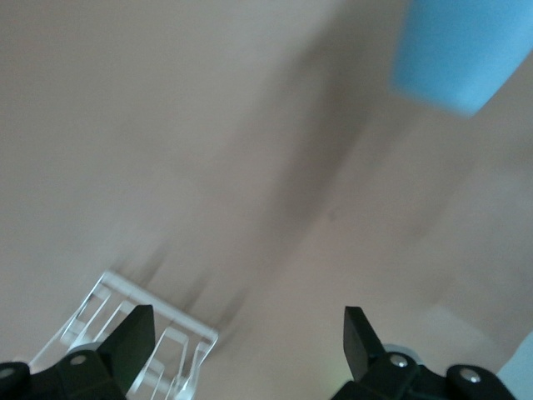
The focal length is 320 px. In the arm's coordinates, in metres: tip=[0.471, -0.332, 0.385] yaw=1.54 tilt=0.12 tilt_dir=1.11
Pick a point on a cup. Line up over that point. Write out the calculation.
Cup: at (462, 50)
Going straight down, the gripper lands at: (238, 208)
Gap right in the image ≈ 0.170 m
Gap up in the image ≈ 0.163 m
Image right, in the arm's axes = (cos(yaw), sin(yaw)) = (cos(1.54), sin(1.54)) = (0.031, 1.000)
Image up, in the arm's axes = (-sin(yaw), cos(yaw)) = (-1.000, 0.031)
Move = gap right × image right + gap up × image up = 0.170 × (0.031, 1.000) + 0.163 × (-1.000, 0.031) = (-0.158, 0.175) m
Target = tip + move = (0.471, -0.332) + (-0.158, 0.175) = (0.313, -0.157) m
Length of the move = √((-0.158)² + 0.175²) = 0.236 m
Already lined up (within 0.02 m)? 0.236 ≥ 0.02, so no
